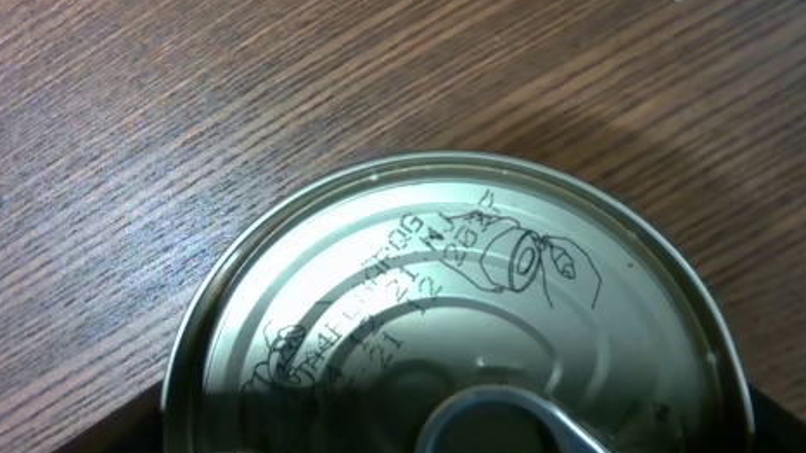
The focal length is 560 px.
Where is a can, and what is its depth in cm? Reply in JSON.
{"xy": [447, 274], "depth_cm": 7.3}
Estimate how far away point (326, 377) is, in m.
0.073
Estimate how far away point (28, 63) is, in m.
0.107
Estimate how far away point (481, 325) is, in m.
0.072
